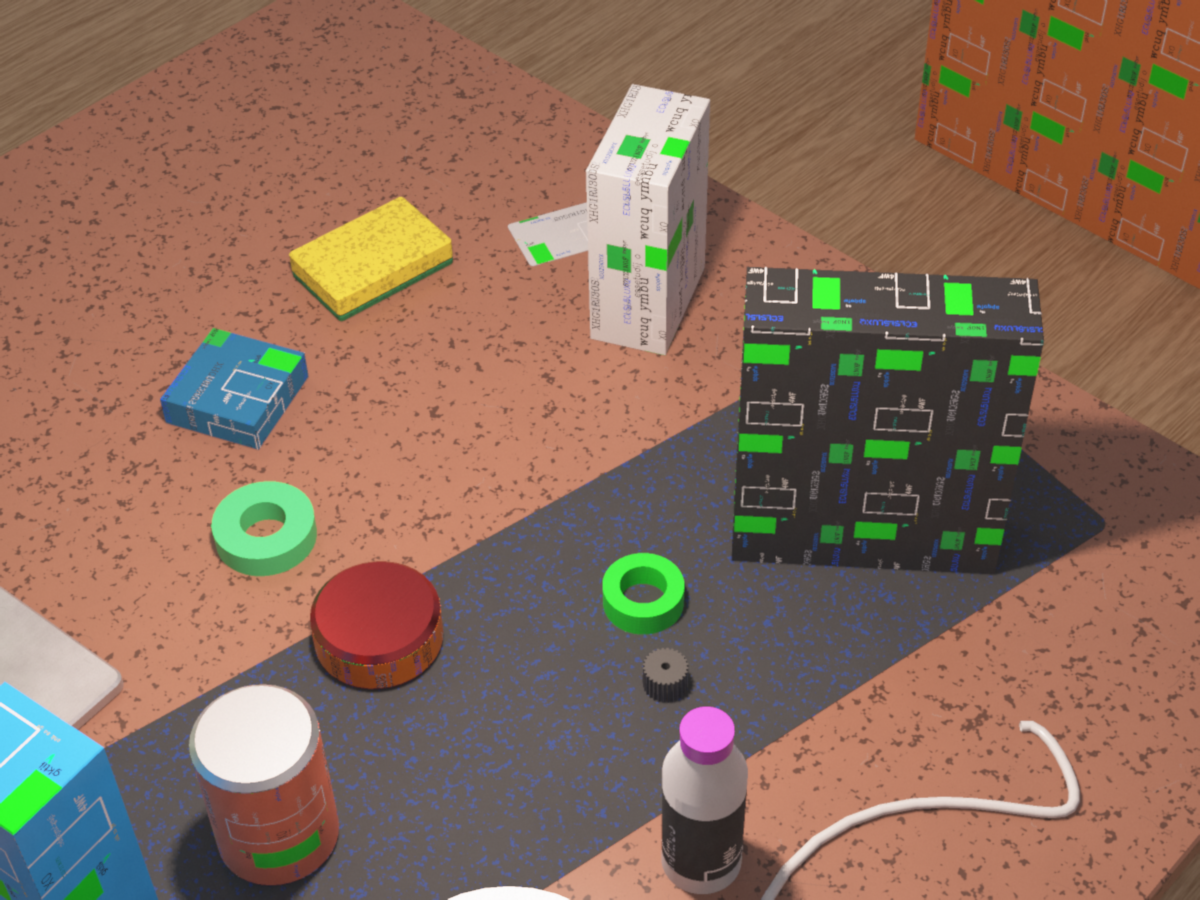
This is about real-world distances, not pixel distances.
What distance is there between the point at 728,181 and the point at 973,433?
58.09 inches

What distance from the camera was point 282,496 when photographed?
4.459ft

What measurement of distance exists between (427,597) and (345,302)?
31.2 centimetres

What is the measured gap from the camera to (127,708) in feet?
4.143

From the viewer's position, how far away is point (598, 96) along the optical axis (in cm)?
278.8

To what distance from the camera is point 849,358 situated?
3.891ft

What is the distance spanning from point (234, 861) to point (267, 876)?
21 mm

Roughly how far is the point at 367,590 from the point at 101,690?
7.14 inches

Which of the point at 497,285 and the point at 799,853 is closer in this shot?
the point at 799,853

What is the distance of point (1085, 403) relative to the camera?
143.4 centimetres

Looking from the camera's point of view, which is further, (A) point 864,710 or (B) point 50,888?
(A) point 864,710

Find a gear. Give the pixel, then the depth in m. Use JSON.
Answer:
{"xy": [665, 675], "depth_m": 1.249}

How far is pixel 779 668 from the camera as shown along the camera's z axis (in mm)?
1276

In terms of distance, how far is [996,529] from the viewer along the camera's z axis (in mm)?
1291

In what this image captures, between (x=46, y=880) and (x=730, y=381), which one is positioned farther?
(x=730, y=381)

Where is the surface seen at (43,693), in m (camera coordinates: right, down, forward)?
(-0.358, 0.157, 1.257)

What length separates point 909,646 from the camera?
128.6 cm

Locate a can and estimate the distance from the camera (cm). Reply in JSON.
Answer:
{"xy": [265, 784], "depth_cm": 109.4}

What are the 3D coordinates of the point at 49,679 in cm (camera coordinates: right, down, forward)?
(-35.7, 14.9, 126.5)
